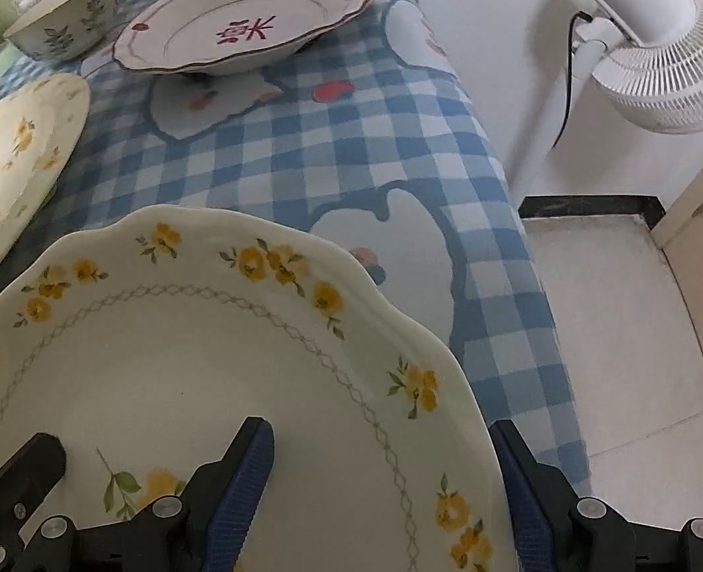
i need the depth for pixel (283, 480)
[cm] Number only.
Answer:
11.3
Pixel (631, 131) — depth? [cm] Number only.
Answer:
72.8
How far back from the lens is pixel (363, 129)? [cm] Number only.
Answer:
18.8
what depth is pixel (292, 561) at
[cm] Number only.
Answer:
10.2
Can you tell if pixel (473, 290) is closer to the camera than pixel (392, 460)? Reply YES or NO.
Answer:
NO
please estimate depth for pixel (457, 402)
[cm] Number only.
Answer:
9.6
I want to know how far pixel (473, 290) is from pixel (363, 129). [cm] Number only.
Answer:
9.6
